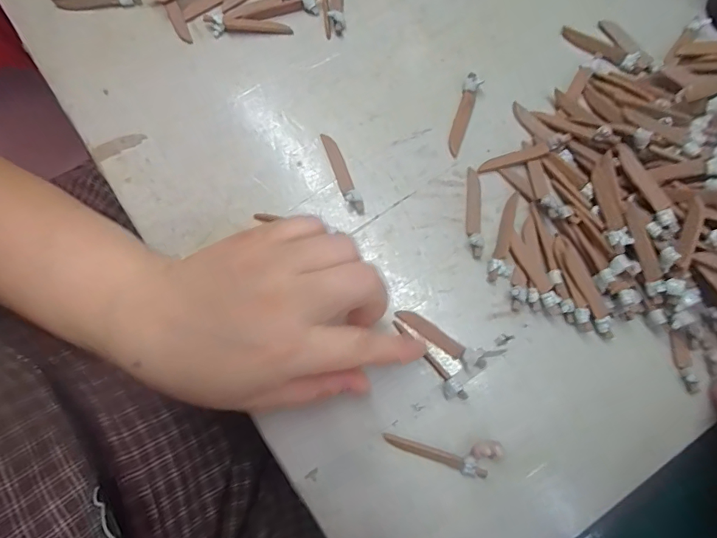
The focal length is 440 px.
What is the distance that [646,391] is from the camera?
25.1 cm

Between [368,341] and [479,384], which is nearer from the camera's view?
[368,341]

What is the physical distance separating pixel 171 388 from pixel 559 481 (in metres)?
0.210

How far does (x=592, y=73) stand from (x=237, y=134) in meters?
0.240

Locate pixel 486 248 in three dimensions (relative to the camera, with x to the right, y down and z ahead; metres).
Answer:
(0.081, -0.013, 0.274)

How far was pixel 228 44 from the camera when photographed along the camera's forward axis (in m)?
0.315

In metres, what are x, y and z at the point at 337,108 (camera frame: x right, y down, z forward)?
(-0.013, -0.107, 0.298)

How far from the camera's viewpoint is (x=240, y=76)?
1.008 feet

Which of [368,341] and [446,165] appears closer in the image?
[368,341]

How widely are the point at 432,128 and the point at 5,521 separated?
300 mm

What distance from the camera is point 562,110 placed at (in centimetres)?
28.4

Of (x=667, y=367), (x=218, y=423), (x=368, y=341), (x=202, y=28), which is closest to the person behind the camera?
(x=368, y=341)

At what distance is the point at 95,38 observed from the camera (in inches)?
12.72

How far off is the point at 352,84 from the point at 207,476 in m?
0.302

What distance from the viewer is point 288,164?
29.2 cm

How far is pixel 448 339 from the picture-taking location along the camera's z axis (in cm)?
25.9

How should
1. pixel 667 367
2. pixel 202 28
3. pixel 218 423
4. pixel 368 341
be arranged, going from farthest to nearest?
pixel 218 423 → pixel 202 28 → pixel 667 367 → pixel 368 341

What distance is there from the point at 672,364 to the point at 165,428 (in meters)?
0.337

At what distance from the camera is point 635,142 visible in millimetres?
253

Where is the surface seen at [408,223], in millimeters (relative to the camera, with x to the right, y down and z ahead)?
(32, -29, 280)

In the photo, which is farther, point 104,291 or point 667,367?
point 667,367

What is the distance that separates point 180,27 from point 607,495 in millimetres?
399

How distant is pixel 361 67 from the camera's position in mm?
305
